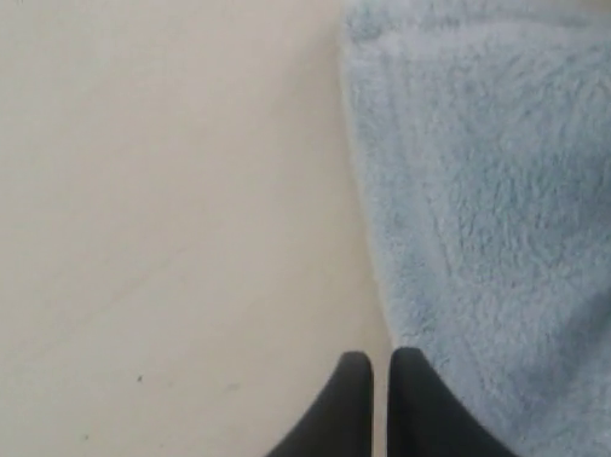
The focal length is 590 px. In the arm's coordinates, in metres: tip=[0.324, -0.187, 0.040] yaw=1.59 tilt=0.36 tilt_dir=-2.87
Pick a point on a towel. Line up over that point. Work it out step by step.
Towel: at (563, 157)
Spot straight below the gripper: (400, 375)
Offset right in the image: about 0.042 m
Offset up in the image: about 0.059 m
Image right, in the arm's axes = (cos(yaw), sin(yaw)) = (cos(1.59), sin(1.59)) = (-0.019, 1.000)
Image up, in the arm's axes = (-sin(yaw), cos(yaw)) = (-1.000, -0.019)
Move = offset right * image right + offset up * image up = 0.042 * (-0.019, 1.000) + 0.059 * (-1.000, -0.019) = (-0.060, 0.041) m
Target = tip + move = (0.324, -0.187) + (-0.060, 0.041) = (0.264, -0.146) m
Distance to move = sqrt((-0.060)^2 + 0.041^2) = 0.073 m
Lined up before the move (within 0.02 m)? 0.073 >= 0.02, so no
